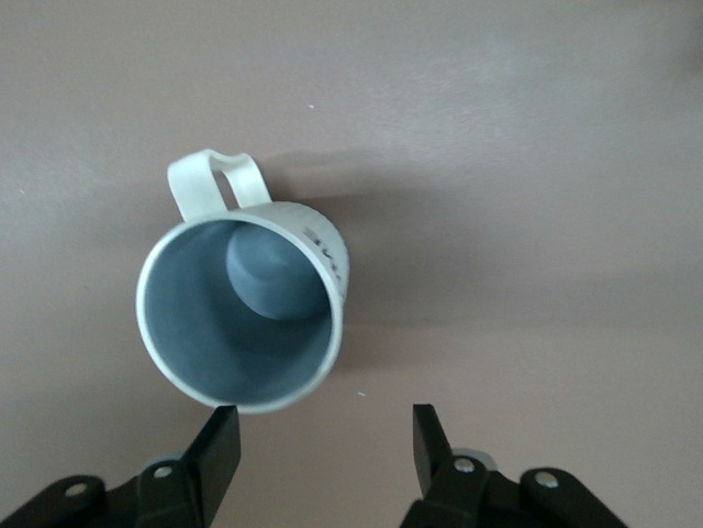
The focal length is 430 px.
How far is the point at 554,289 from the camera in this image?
0.838ft

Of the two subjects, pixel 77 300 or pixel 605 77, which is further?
pixel 77 300

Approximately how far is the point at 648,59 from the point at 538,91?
58mm

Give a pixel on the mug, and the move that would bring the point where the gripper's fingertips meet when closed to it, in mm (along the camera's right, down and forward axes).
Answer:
(242, 315), offset (-57, -30, 94)

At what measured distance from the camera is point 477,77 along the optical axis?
230 millimetres

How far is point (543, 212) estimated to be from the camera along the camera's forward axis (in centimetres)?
24.5

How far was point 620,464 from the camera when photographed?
281 mm

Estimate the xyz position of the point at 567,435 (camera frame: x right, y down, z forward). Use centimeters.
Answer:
(14.1, 11.2, 27.8)

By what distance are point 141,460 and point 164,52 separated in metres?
0.272

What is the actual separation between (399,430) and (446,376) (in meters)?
0.050

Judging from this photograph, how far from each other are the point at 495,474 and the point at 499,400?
0.175 m

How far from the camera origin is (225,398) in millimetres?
181

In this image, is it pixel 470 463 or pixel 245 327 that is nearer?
pixel 470 463

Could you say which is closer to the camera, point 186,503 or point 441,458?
point 186,503

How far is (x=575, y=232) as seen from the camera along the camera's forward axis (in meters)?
0.247

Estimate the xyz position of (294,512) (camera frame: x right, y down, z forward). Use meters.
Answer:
(-0.043, 0.178, 0.306)

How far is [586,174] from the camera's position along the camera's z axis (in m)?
0.238

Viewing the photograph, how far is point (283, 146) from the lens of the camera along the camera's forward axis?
0.803ft
